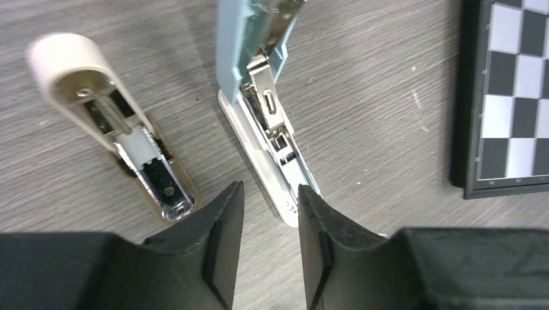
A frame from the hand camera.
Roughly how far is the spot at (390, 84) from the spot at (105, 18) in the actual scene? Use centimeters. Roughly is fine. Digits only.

19

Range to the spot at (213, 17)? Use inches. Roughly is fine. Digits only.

7

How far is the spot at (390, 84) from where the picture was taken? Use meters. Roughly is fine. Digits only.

0.22

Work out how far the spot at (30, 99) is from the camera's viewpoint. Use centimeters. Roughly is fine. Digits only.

14

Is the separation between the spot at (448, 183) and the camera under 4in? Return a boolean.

False

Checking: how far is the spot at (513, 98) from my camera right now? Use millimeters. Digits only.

238

